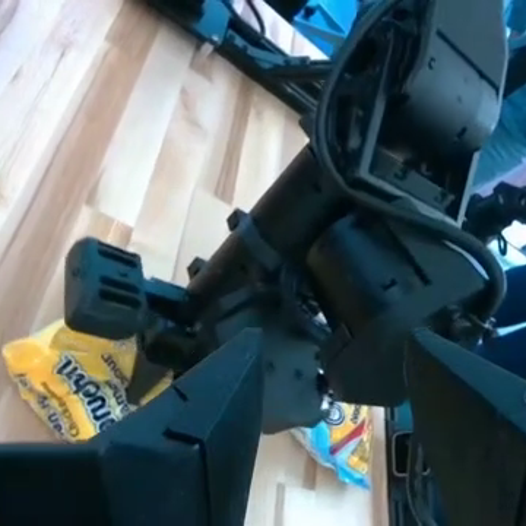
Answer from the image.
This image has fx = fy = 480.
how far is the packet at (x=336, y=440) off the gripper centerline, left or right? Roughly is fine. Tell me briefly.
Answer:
28 millimeters to the right.
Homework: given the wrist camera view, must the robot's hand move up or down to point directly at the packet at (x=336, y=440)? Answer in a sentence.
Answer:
Camera frame says down.
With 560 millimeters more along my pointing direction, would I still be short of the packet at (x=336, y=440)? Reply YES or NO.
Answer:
NO
